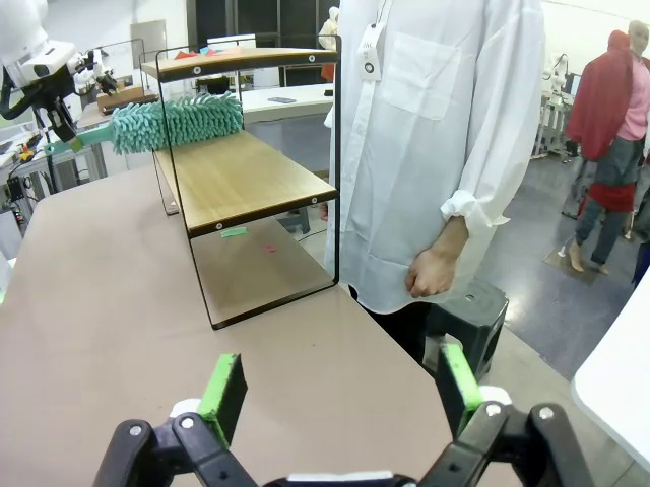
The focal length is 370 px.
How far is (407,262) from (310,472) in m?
0.438

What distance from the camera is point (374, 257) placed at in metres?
0.695

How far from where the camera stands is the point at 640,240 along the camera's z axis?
225.7 centimetres

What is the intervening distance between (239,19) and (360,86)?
23.822 feet

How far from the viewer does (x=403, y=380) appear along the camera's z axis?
1.379 feet

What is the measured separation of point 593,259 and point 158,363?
8.068 feet

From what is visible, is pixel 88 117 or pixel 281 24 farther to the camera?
pixel 281 24

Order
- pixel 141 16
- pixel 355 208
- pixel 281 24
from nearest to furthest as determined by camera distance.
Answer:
1. pixel 355 208
2. pixel 141 16
3. pixel 281 24

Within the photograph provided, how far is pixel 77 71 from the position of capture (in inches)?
17.69

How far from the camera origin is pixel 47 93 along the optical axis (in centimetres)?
42.6

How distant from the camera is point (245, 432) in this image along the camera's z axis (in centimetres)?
36.1

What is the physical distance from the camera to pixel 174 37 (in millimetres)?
5075

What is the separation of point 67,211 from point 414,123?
885 mm

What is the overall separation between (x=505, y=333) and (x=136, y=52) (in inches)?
246.24

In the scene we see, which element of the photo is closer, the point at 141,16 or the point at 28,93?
the point at 28,93

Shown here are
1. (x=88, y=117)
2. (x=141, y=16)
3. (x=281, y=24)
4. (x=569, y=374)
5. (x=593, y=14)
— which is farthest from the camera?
(x=281, y=24)

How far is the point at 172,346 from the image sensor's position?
0.461m

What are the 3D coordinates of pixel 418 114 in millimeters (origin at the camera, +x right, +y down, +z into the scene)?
(144, -217, 529)

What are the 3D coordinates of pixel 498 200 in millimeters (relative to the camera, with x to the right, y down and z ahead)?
(266, -82, 520)

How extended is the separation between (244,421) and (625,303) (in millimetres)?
2301

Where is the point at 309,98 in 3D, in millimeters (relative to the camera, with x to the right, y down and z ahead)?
(-96, -878, 1950)

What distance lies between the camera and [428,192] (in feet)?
1.939

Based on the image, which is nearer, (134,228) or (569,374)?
(134,228)
